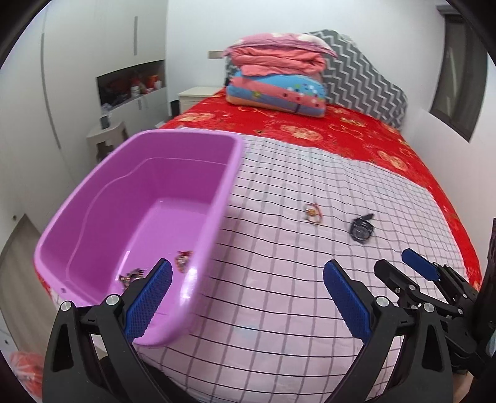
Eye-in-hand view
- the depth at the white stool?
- 114.8 cm
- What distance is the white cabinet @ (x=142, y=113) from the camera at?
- 166.2 cm
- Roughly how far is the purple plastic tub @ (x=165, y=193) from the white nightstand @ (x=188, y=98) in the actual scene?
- 156.6 cm
